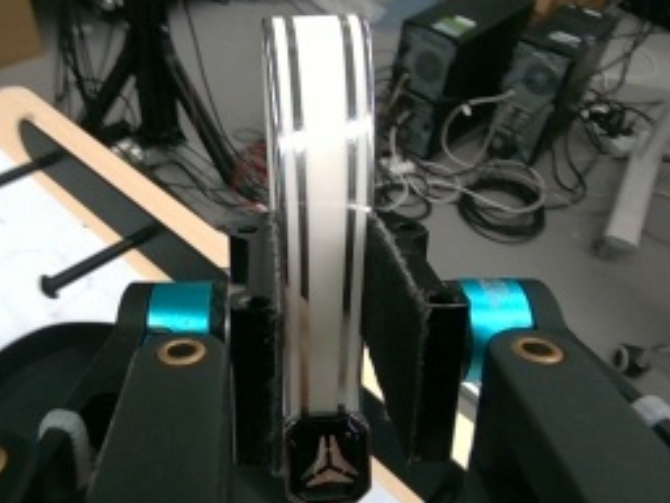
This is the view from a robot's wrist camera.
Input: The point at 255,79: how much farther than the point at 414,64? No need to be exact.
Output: 0.3 m
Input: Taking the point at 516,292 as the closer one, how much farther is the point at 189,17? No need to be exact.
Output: 2.0 m
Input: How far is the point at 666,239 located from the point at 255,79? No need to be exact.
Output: 1.2 m
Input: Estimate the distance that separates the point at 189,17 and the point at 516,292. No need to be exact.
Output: 2.3 m
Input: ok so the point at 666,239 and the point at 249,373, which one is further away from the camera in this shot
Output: The point at 666,239
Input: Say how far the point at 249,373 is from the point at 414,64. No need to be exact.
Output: 1.5 m
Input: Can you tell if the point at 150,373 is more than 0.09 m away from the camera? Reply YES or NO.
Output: NO
